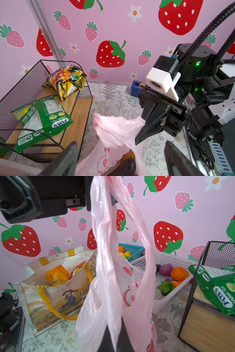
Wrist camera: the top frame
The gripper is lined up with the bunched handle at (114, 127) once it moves 6 mm to the left and 11 mm up.
